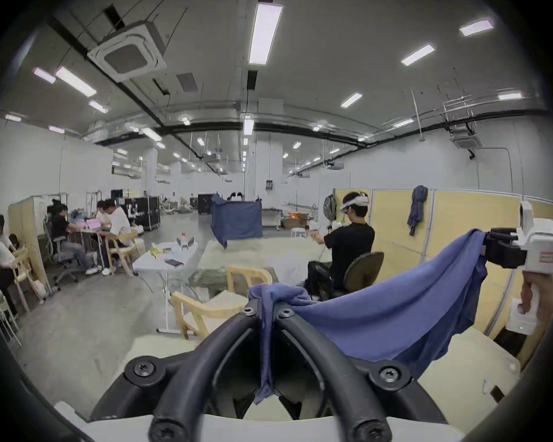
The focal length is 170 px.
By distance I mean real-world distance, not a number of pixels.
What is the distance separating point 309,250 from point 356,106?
698.5 centimetres

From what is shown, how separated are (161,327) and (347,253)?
1842mm

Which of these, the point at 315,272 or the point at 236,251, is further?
the point at 236,251

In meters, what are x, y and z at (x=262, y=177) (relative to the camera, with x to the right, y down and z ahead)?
(-0.518, -1.623, 6.194)

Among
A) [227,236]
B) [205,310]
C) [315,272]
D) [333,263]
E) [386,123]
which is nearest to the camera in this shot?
[205,310]

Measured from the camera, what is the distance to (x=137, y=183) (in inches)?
231.55

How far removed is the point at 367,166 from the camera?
24.690 feet

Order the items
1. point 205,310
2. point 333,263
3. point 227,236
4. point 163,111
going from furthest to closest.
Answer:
point 163,111 → point 227,236 → point 333,263 → point 205,310

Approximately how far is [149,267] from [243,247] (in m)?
1.39

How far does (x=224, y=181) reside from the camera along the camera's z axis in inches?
304.37

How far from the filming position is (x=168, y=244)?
1425mm

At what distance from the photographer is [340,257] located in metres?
1.34

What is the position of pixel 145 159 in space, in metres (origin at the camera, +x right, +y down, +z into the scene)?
(-5.825, -2.815, 5.887)

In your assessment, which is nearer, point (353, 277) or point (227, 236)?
point (353, 277)

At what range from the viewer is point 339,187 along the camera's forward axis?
10.623 feet

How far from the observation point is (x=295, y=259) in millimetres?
1898

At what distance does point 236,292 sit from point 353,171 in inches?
361.35

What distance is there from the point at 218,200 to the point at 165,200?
6.79 meters

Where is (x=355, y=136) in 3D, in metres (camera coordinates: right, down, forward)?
(3.686, -3.962, 6.897)

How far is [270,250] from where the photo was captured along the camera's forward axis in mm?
2240

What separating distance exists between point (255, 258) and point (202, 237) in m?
3.55

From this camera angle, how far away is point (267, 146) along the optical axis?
611.9 cm

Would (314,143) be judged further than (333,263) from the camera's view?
Yes
